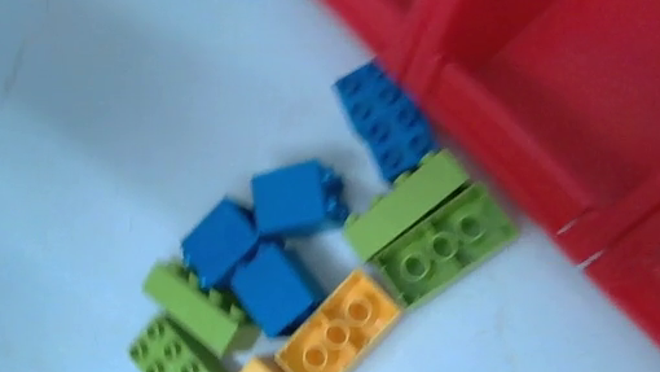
Gust hitting the red tray at x=590, y=74 on its centre-facing side: would it move left or right in the photo?
right

Would lifting the lime brick at x=440, y=176 straight up in the picture leave it on the left side of the image?
no

Which side of the yellow-orange lego at x=329, y=345 is the inner side, facing the lime brick at x=440, y=176, in the image, left or right?
right

If objects in the photo were listed from top to bottom, which of the yellow-orange lego at x=329, y=345 or the lime brick at x=440, y=176 would come earlier?
the lime brick

